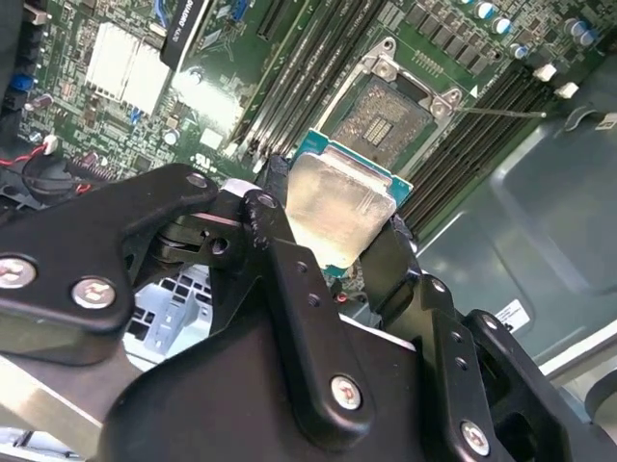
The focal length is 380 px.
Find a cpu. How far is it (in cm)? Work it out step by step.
Position in the image: (339, 204)
Endpoints: (288, 181), (377, 233)
Size in the image = sqrt((377 - 288)^2 + (233 - 181)^2) = 103 px
True size: about 4.0 cm
Distance from the camera = focal length * true size / size in the image = 380 * 4.0 / 103 = 14.8 cm
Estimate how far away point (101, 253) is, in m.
0.068
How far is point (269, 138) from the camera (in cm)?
26.6
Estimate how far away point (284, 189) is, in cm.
12.9
